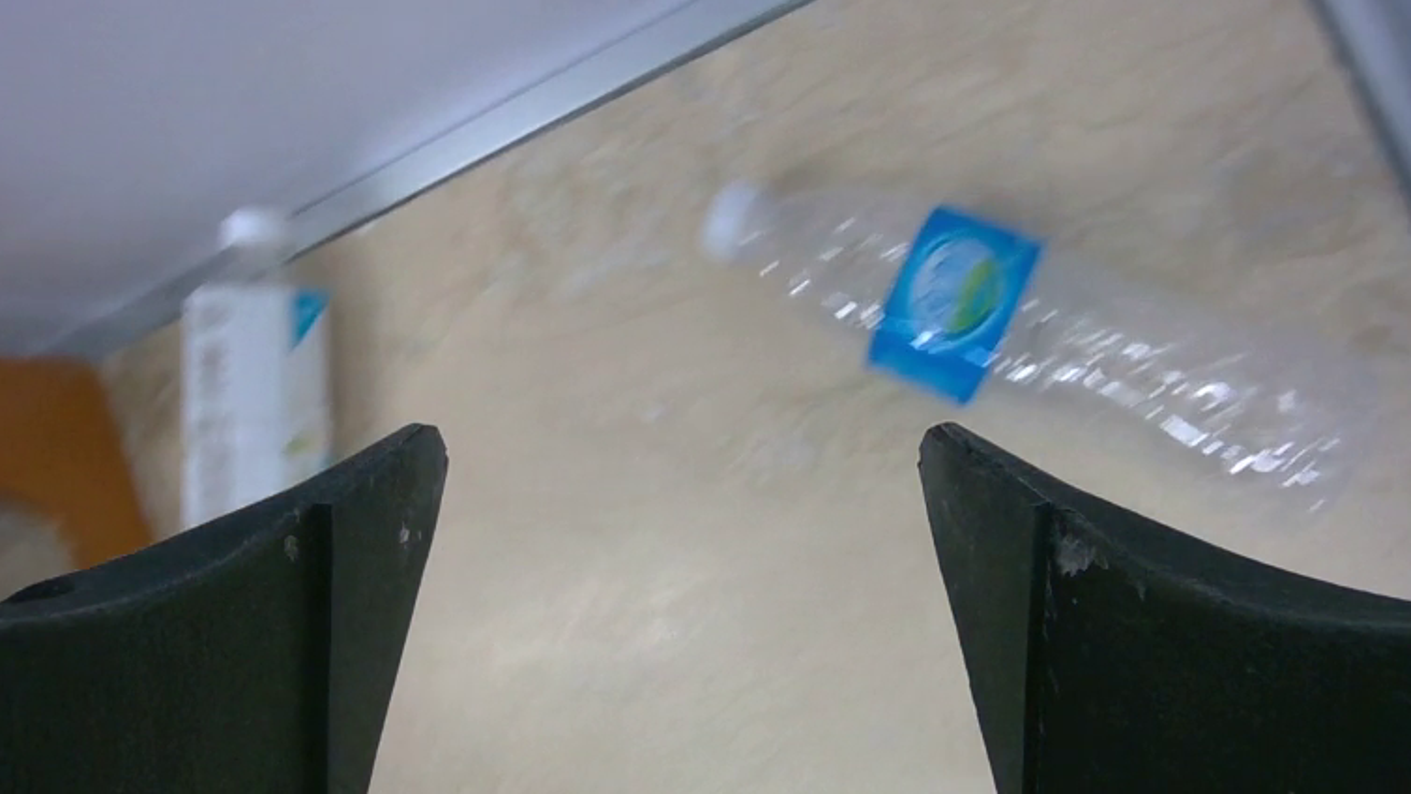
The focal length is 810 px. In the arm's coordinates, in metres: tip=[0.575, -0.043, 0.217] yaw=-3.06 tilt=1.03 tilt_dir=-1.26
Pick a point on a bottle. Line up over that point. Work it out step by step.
Bottle: at (985, 311)
Spot straight below the gripper: (853, 437)
Gap right in the picture ≈ 0.053 m
Gap up in the picture ≈ 0.041 m
Picture right, in the arm's axes = (cos(yaw), sin(yaw)) = (cos(-3.06), sin(-3.06)) = (-0.997, -0.082)
Picture up, in the arm's axes = (-sin(yaw), cos(yaw)) = (0.082, -0.997)
Move = gap right × picture right + gap up × picture up = 0.053 × (-0.997, -0.082) + 0.041 × (0.082, -0.997) = (-0.049, -0.045) m
Goal = tip + move = (0.575, -0.043) + (-0.049, -0.045) = (0.526, -0.088) m
Distance to move = √((-0.049)² + (-0.045)²) = 0.067 m
Already lined up (within 0.02 m)? 0.067 ≥ 0.02, so no
